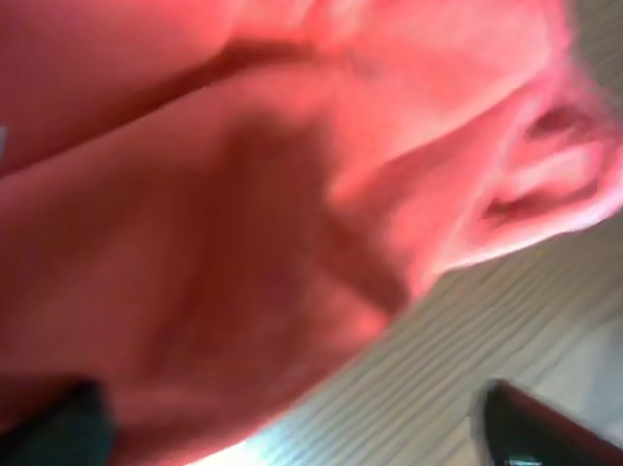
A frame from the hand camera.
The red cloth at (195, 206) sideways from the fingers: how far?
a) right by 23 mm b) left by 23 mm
b)
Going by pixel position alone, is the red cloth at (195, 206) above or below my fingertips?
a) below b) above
b)
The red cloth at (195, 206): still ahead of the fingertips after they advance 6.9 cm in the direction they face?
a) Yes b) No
b)
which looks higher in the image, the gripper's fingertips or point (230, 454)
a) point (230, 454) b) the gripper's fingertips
b)
